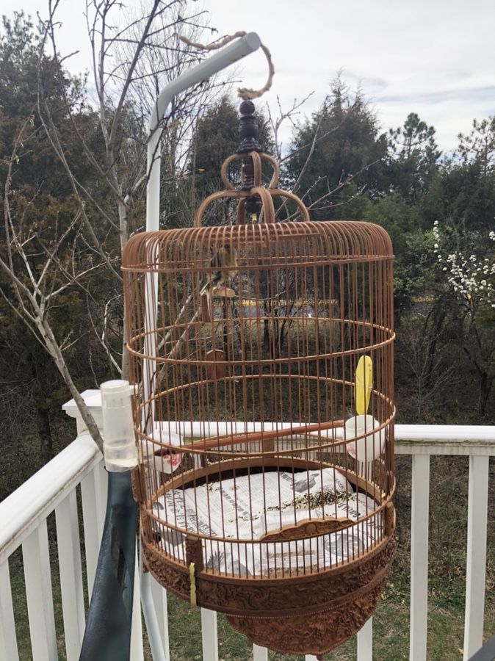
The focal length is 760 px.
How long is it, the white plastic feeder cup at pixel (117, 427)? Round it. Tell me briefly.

Roughly 11 cm.

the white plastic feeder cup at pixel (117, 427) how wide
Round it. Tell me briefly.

Best guess: 4 cm.

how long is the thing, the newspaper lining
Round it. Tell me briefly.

That's around 29 cm.

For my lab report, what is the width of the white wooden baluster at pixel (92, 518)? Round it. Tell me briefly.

Just about 3 cm.

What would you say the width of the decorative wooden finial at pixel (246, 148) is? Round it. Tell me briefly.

Roughly 3 cm.

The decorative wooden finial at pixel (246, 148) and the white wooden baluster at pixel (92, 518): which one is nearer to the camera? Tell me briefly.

I'd say the decorative wooden finial.

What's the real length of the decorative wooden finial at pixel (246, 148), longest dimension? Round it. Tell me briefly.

around 15 cm

